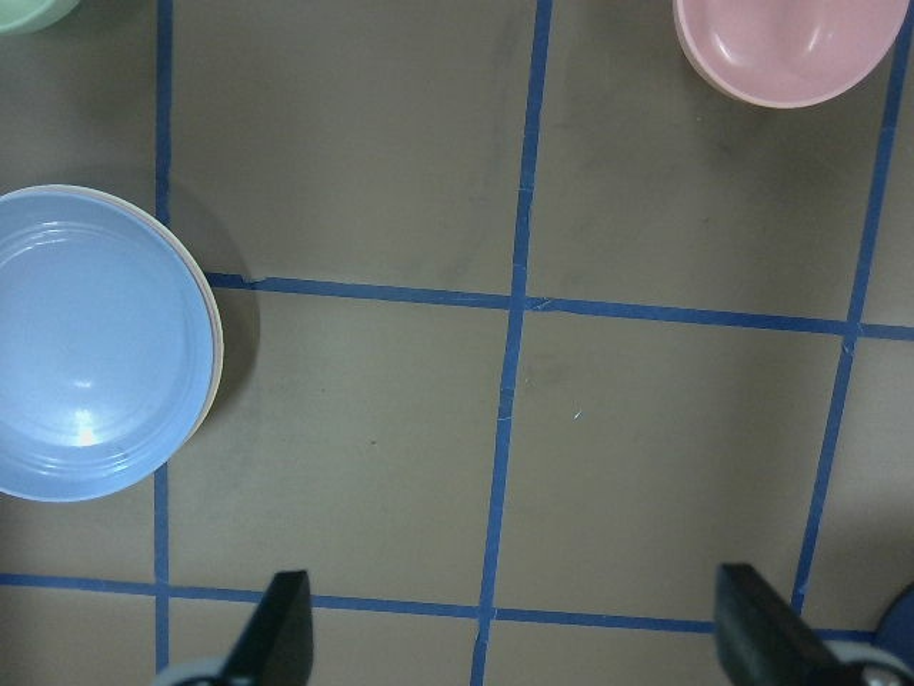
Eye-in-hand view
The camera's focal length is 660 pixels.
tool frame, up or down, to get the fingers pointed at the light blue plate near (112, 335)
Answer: up
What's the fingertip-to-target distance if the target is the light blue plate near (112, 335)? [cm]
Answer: 38.7 centimeters
